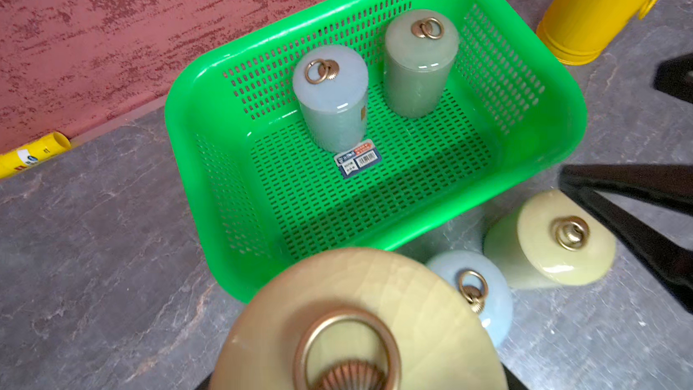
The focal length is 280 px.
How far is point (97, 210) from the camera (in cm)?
35.8
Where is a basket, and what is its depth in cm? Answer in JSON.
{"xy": [276, 207], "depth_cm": 34.8}
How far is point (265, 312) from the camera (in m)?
0.071
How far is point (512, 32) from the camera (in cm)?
29.8
